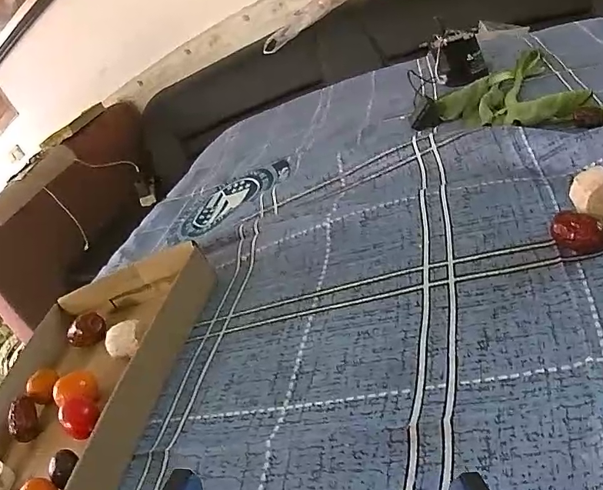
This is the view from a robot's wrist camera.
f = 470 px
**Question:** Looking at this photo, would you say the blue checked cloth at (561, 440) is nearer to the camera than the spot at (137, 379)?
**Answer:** Yes

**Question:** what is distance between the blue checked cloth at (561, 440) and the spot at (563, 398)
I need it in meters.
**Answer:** 0.019 meters

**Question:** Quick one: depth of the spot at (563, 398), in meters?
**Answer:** 0.156 meters

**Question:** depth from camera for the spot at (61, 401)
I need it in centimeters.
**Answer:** 29.4 centimeters

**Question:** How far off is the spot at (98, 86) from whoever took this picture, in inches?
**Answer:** 78.4 inches

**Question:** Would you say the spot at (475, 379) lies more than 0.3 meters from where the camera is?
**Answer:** No

